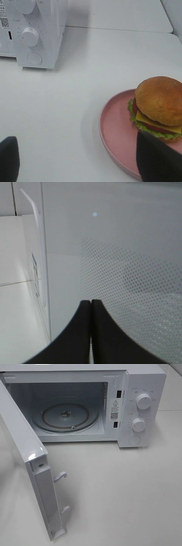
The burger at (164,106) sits 0.279 metres from the gripper's fingertips.
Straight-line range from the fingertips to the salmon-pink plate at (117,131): 0.312 metres.
